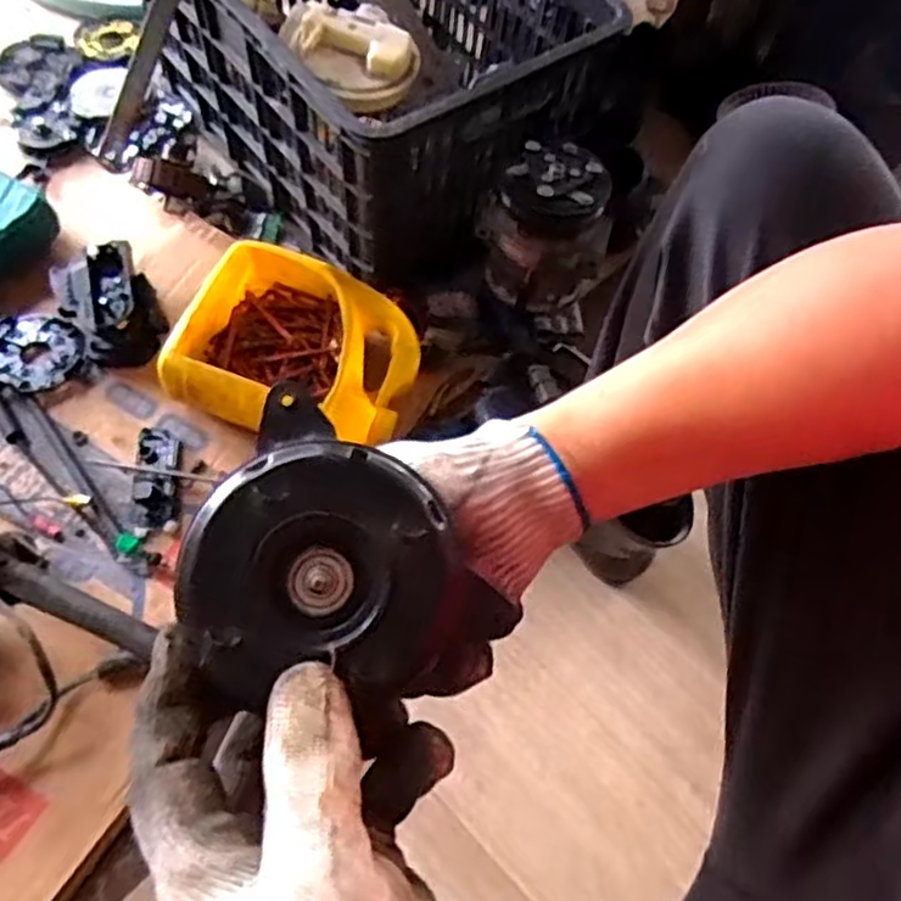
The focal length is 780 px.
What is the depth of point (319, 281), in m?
0.748
